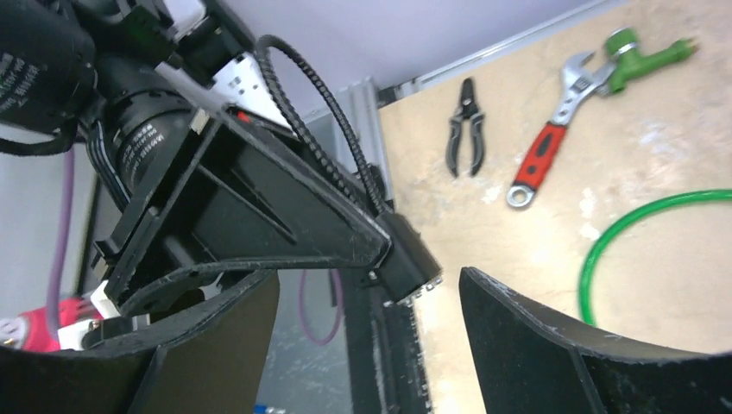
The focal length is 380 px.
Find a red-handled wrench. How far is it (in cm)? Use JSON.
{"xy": [580, 81], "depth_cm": 52.6}
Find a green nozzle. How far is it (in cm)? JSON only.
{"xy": [636, 65], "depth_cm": 49.0}
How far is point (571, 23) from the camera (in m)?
0.592
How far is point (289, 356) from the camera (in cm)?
58.9
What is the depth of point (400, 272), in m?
0.135
